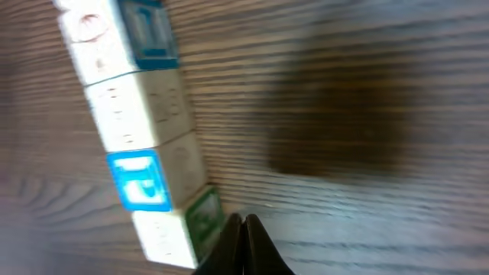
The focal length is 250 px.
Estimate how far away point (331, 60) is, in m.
0.092
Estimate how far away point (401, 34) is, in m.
0.082
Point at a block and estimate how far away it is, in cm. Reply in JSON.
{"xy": [158, 173], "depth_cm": 10.6}
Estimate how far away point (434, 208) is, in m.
0.093
